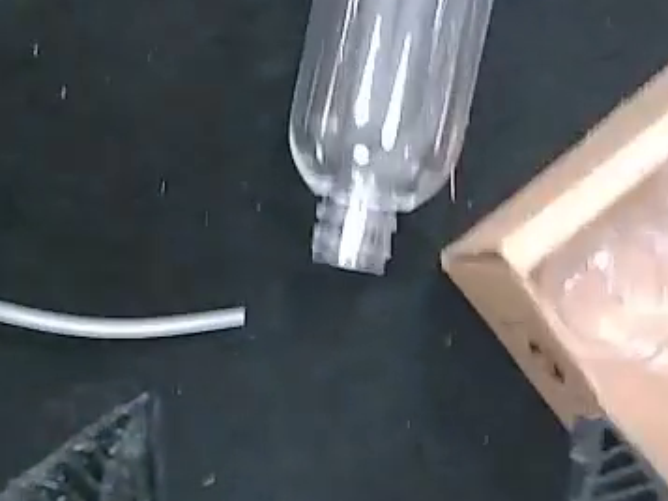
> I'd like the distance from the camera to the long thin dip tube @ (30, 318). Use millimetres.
about 212 mm
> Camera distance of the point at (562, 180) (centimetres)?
about 20.0 cm
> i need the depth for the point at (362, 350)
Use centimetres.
about 22.8 cm
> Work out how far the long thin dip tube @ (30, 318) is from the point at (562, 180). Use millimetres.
about 133 mm
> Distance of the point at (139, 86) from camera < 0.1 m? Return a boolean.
false
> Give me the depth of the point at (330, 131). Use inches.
about 7.8 in
